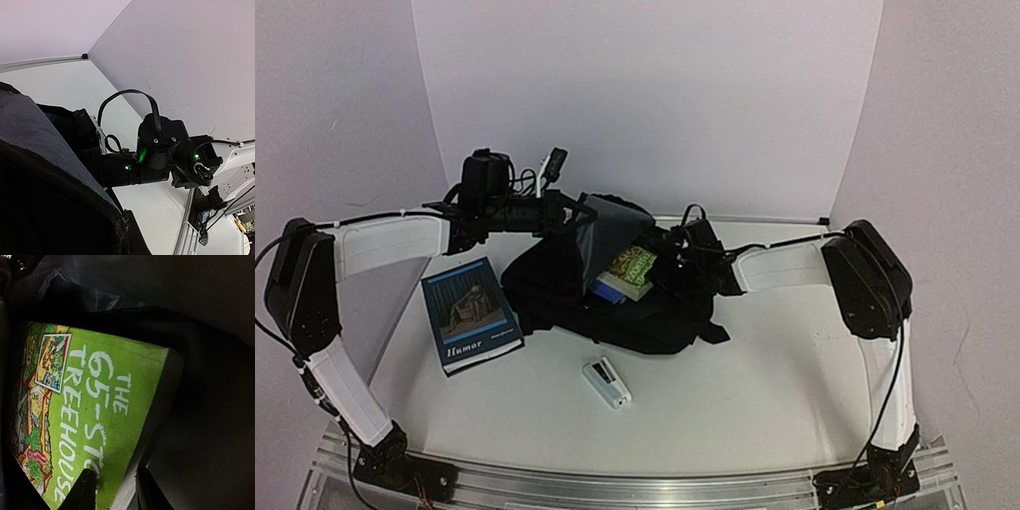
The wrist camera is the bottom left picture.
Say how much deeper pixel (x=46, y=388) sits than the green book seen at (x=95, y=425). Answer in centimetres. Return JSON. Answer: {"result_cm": 2.7}
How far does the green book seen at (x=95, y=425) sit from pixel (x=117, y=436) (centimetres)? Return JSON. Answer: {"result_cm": 1.3}
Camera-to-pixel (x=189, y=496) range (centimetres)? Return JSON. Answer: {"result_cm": 9.6}
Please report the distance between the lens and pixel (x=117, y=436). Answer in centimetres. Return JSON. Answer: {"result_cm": 7.7}
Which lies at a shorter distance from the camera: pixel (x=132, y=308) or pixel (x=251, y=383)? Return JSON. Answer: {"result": "pixel (x=251, y=383)"}
